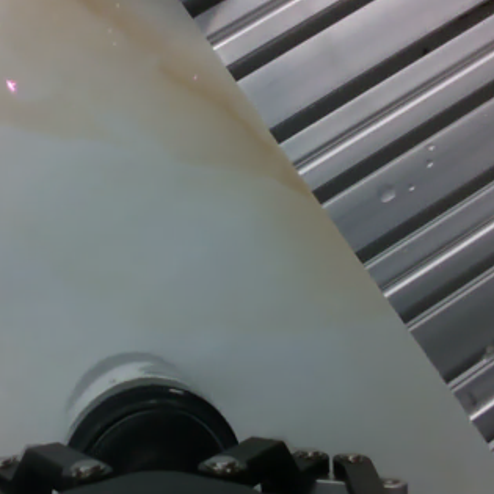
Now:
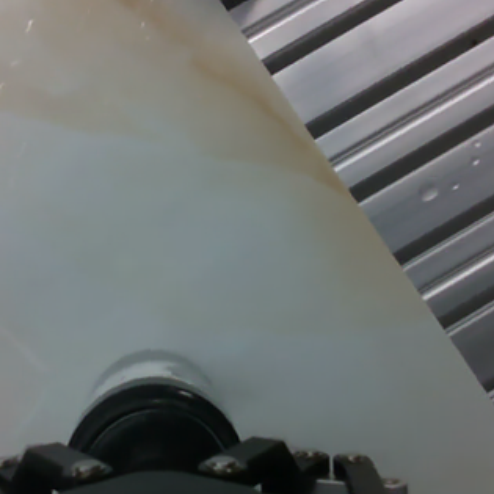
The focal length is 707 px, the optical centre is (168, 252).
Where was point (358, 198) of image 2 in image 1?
[321, 200]
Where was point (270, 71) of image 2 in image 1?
[235, 77]
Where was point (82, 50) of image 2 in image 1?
[49, 56]
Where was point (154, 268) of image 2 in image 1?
[126, 273]
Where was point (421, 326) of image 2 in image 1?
[384, 323]
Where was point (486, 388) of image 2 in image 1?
[446, 379]
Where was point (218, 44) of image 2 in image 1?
[184, 51]
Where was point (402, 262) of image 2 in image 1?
[364, 261]
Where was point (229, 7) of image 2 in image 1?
[194, 14]
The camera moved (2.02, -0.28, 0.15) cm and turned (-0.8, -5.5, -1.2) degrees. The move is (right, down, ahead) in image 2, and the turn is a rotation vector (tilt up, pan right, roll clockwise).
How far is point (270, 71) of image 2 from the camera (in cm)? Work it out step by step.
Same point in image 1: (235, 77)
Lens distortion: small
With the camera's turn undone = (235, 77) rotated by (0.8, 5.5, 1.2) degrees = (309, 66)
Disparity in x = 309 - 270 = 39 px
Pixels from centre = 309 - 168 = 141 px
Depth = (focal length * move right - pixels from centre * move ahead) / disparity = (707 * 2.02 - 141 * 0.15) / 39 = (1428.14 - 21.15) / 39 = 1406.99 / 39 = 36.1 cm
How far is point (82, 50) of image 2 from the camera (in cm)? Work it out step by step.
Same point in image 1: (49, 56)
Lens distortion: small
With the camera's turn undone = (49, 56) rotated by (0.8, 5.5, 1.2) degrees = (122, 46)
Disparity in x = 122 - 82 = 40 px
Pixels from centre = 122 - 168 = -46 px
Depth = (focal length * move right - pixels from centre * move ahead) / disparity = (707 * 2.02 - (-46) * 0.15) / 40 = (1428.14 - (-6.9)) / 40 = 1435.04 / 40 = 35.9 cm
